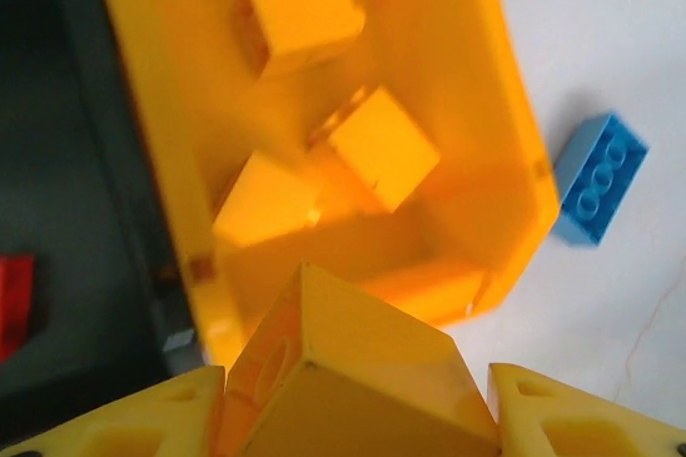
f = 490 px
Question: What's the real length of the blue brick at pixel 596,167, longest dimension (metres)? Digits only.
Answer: 0.066

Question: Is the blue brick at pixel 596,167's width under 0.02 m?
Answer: no

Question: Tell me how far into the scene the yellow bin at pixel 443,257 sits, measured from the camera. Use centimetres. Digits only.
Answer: 21.7

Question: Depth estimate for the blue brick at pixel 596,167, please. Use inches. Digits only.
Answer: 9.6

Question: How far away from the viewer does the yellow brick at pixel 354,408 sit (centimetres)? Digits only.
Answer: 6.9

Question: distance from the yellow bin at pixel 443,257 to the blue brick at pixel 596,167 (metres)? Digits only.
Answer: 0.096

